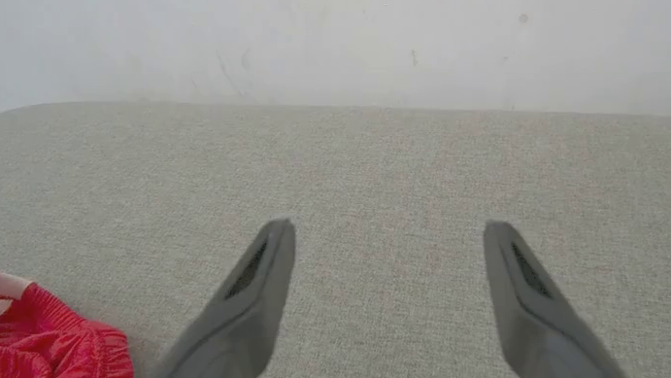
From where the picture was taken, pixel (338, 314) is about 25.9 cm away.
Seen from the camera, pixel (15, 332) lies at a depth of 27.0 cm.
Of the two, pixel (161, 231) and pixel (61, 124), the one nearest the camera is pixel (161, 231).
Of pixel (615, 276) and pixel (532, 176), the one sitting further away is pixel (532, 176).
